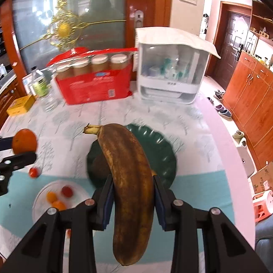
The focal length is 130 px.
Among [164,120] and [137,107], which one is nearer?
[164,120]

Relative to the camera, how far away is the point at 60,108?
1.619 feet

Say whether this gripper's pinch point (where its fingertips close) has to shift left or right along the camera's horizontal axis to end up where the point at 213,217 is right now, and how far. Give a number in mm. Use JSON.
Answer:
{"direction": "right", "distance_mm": 50}

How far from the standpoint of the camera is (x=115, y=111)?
0.476 meters

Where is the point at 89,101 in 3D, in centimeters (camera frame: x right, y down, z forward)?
(-19.5, -15.1, 50.4)

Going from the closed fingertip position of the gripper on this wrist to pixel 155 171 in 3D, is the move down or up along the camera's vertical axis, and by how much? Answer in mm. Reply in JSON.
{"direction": "down", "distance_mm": 46}

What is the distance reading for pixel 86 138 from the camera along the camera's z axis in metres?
0.398

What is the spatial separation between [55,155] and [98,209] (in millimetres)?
367

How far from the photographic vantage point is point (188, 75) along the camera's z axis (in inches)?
16.42

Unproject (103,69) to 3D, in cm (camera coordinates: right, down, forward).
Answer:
(-11.3, -23.5, 39.8)

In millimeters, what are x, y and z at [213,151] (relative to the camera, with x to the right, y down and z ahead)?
(264, 47, 384)

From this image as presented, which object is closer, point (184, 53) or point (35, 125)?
point (184, 53)

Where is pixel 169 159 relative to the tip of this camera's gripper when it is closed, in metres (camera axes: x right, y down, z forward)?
(0.092, 0.018, 0.211)

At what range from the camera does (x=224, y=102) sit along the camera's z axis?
1775mm

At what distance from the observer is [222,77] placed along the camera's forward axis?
7.049ft

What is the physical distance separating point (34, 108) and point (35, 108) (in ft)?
0.044

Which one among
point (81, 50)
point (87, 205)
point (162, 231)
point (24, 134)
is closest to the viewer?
point (87, 205)

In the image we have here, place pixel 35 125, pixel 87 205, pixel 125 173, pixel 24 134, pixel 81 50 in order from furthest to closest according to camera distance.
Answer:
pixel 35 125 > pixel 81 50 > pixel 24 134 > pixel 125 173 > pixel 87 205

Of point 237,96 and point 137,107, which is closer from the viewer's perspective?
point 137,107

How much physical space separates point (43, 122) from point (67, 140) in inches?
7.42

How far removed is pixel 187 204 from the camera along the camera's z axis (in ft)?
0.233

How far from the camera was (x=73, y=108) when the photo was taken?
49.2cm

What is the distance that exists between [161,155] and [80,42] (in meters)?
0.623

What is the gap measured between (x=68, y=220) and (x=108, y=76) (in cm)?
45.4

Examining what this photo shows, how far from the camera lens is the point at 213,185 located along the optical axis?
312mm

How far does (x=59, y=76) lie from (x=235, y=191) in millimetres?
719

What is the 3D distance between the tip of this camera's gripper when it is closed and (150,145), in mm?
251
